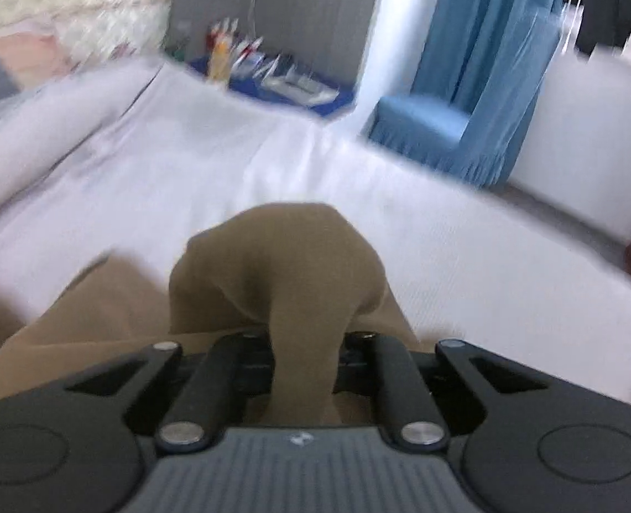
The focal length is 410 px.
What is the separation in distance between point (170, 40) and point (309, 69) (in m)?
0.512

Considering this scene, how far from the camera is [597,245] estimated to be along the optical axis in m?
1.916

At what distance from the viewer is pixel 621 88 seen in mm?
1571

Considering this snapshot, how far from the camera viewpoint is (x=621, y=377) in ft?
1.315

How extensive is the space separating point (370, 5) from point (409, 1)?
1.253 feet

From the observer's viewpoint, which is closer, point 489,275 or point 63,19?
point 489,275

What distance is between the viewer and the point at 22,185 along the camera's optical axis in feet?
1.427

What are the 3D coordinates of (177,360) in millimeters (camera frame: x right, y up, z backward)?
(-31, -24, -87)

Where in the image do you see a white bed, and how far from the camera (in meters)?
(275,162), 0.616 meters

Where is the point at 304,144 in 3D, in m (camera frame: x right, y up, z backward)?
(-0.018, 0.186, -0.667)

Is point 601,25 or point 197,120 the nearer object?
point 197,120

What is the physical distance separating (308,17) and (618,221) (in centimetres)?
205.2

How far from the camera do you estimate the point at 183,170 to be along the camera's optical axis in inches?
22.13

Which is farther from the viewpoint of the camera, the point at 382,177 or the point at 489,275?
the point at 382,177

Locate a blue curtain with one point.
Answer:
(490, 57)

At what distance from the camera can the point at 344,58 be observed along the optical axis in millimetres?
1288

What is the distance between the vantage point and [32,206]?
437 mm

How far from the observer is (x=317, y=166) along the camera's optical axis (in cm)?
63.3

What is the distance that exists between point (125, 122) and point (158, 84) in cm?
12.8
